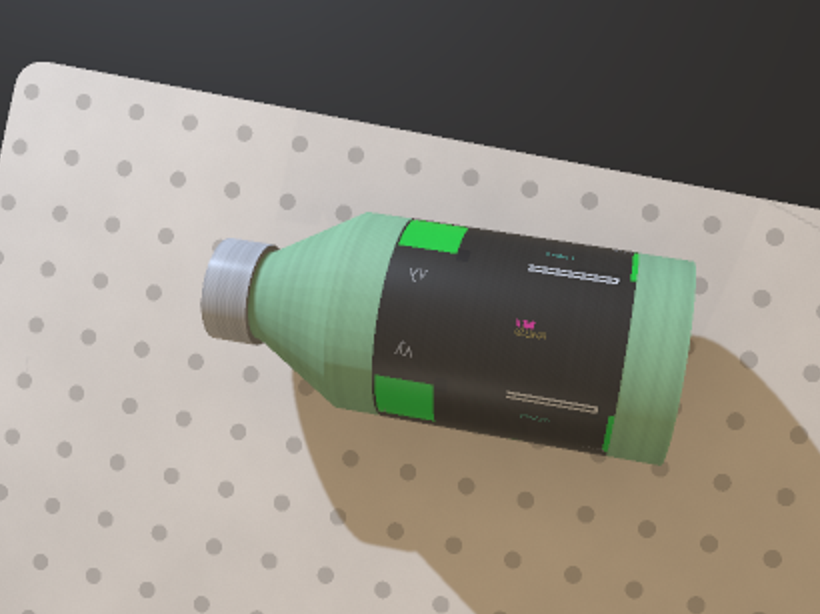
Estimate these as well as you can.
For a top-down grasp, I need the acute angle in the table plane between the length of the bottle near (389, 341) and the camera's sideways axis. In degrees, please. 9°.
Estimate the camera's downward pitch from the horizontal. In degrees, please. 79°.
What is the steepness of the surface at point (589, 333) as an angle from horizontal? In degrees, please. 8°.
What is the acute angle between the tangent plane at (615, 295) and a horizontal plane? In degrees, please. 31°.
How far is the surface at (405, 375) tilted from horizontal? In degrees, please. 30°.
